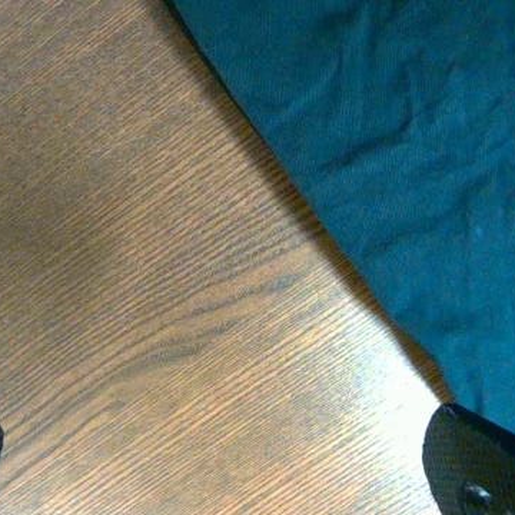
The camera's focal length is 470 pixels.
Q: For the TCP to reach the navy garment at [461, 120], what translation is needed in the TCP frame (mm)?
A: Right by 100 millimeters; up by 44 millimeters; forward by 120 millimeters.
